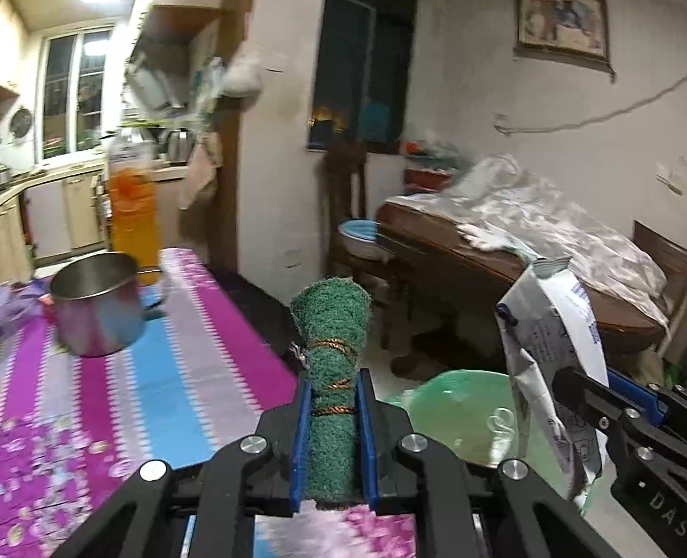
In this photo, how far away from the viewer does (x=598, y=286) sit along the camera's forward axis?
0.667 m

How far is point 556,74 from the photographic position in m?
1.269

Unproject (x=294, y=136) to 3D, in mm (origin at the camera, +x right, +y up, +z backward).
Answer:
(-225, 679, -1440)

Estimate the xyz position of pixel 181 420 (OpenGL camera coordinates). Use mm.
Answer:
(-156, -133, -264)

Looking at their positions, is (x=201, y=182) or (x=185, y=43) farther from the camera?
(x=185, y=43)

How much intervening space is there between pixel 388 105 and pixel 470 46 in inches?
28.83

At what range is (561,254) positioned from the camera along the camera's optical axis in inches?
30.22

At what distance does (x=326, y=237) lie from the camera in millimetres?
1817

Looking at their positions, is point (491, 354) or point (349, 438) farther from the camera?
point (491, 354)

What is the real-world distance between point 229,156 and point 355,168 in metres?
0.681

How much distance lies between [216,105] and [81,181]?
1.826 m

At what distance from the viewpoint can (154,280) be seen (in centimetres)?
50.2

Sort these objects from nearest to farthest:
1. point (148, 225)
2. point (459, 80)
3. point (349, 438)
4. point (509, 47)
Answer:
point (349, 438) < point (148, 225) < point (509, 47) < point (459, 80)

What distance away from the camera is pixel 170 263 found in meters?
0.576

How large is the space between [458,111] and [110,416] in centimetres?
224.2

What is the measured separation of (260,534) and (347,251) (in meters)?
1.442

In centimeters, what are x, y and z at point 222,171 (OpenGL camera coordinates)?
(-53.2, 48.7, -133.2)

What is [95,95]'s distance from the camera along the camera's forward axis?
216.5 centimetres

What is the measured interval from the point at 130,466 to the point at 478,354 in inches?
51.03

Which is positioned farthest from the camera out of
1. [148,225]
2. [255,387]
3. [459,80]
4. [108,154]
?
[459,80]

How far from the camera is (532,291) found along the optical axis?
13.3 cm

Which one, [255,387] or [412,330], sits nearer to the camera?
[255,387]

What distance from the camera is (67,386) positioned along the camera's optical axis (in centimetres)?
25.7
